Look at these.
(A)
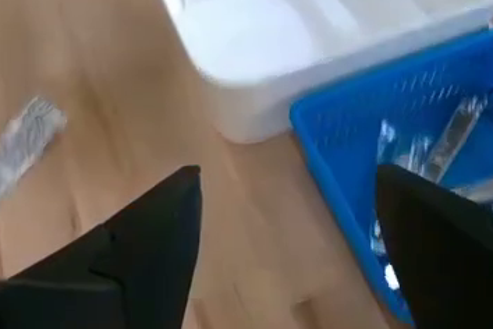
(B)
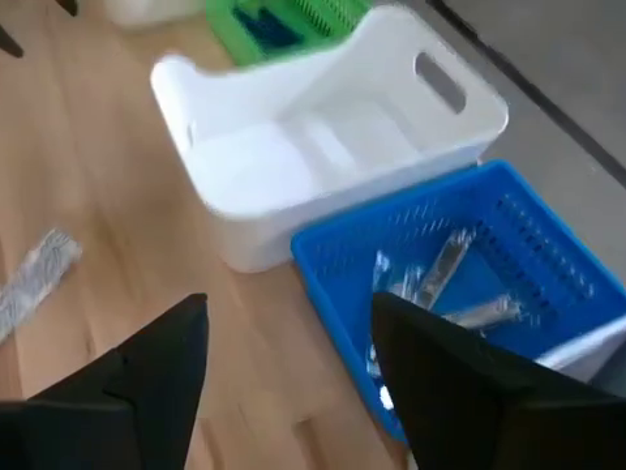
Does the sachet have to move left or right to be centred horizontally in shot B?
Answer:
right
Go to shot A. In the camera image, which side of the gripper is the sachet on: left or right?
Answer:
left
